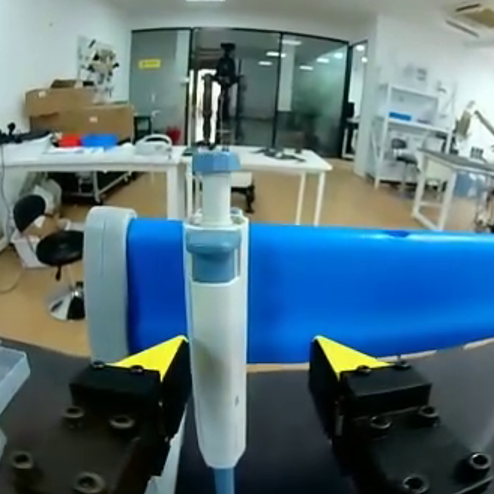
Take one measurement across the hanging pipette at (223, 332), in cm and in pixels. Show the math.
Physical span: about 2.3 cm
Opposite edges: (188, 332), (247, 332)
Span in the image = 247 - 188 = 59 px
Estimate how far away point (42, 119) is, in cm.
245.4
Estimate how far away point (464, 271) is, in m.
0.148
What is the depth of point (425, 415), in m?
0.063
